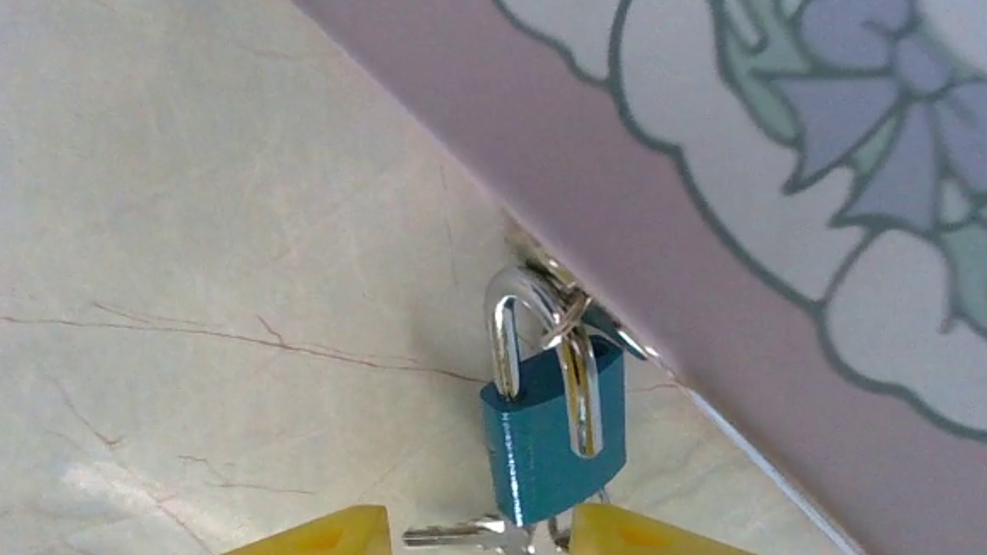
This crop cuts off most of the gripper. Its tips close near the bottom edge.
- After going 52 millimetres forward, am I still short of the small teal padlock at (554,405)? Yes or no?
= no
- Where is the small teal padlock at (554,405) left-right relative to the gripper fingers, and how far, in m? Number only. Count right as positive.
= 0.013
